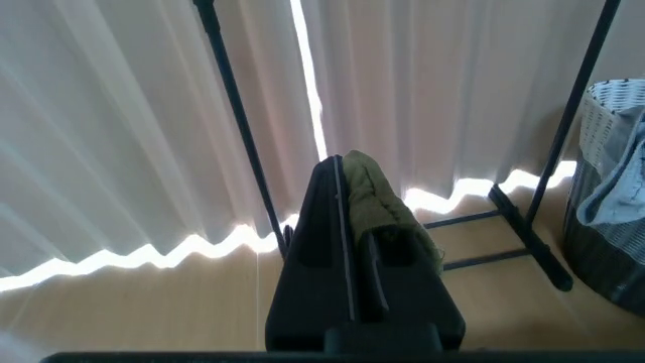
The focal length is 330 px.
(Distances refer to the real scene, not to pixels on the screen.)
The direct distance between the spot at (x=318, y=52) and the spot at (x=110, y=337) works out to 1046 millimeters.
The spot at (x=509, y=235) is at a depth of 1045 millimeters.
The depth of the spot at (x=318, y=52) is 786 millimeters.
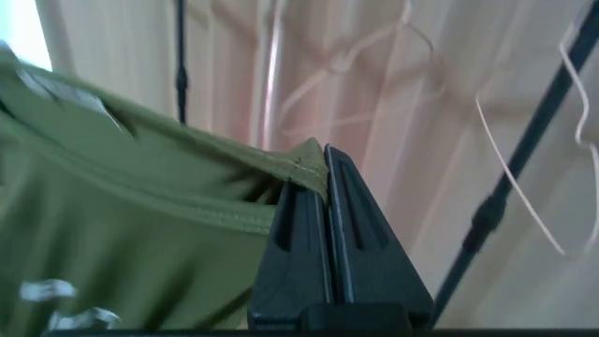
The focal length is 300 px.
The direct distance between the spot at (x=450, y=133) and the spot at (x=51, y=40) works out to 1394 millimeters.
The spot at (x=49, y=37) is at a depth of 1125 millimeters.
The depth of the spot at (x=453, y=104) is 631 millimeters.
